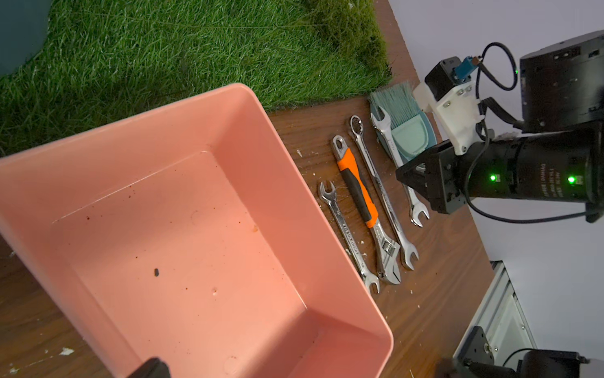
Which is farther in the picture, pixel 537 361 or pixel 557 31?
pixel 557 31

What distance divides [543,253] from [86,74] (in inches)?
31.90

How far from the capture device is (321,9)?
13.93 inches

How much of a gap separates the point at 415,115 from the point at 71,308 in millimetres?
528

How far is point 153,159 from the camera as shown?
0.21 meters

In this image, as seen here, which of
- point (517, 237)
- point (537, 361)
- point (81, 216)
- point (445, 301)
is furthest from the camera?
point (517, 237)

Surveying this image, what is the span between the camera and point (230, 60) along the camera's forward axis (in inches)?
11.25

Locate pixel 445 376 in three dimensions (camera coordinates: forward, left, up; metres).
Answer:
(0.085, -0.045, -0.056)

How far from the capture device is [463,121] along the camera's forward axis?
0.997 feet

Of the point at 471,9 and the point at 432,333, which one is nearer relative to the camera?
the point at 432,333

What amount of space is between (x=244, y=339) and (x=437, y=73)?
0.32 metres

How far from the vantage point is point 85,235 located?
0.19 m

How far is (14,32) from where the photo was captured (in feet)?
0.52

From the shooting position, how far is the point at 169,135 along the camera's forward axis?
0.20 m

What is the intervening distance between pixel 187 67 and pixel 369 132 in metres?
0.29

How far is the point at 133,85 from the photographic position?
0.732 ft

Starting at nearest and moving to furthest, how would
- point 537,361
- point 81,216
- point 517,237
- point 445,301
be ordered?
point 81,216, point 537,361, point 445,301, point 517,237

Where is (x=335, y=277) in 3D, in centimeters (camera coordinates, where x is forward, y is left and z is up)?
(24.1, -3.0, -7.4)

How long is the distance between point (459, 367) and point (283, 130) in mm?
288

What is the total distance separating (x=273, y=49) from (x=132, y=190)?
0.21 meters

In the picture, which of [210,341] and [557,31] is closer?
[210,341]

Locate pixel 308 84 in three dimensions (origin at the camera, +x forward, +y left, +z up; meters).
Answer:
(0.347, -0.008, 0.120)

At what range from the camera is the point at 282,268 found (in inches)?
11.13
